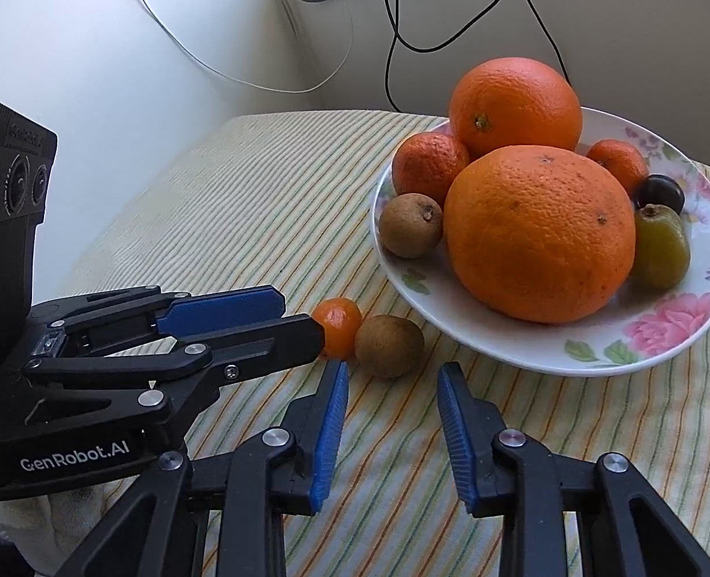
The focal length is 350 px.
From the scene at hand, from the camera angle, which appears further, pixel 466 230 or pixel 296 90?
pixel 296 90

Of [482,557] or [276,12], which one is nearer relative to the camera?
[482,557]

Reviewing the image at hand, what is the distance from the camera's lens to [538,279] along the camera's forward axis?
9.3cm

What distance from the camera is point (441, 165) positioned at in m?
0.134

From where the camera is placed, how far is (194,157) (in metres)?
0.386

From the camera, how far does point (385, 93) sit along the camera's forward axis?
47.4cm

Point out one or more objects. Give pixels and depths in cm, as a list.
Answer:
- mandarin (336,325): 14.4 cm
- dark plum (659,191): 11.0 cm
- flowered plate (668,337): 8.0 cm

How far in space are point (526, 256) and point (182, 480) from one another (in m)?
0.106

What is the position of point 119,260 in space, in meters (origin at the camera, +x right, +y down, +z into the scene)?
(-0.236, -0.026, 0.294)

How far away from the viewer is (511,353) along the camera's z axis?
0.098 metres

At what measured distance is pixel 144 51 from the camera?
31.0 centimetres

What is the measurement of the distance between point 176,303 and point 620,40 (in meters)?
0.455

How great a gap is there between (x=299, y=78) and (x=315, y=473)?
598 millimetres

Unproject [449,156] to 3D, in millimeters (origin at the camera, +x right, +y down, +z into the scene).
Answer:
(38, -54, 133)

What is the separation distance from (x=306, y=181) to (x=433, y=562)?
0.242 m

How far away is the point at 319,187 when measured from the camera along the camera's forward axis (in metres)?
0.243

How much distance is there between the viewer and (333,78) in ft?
1.655

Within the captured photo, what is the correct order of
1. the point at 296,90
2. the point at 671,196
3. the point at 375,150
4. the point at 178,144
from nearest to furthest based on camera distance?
the point at 671,196, the point at 375,150, the point at 178,144, the point at 296,90
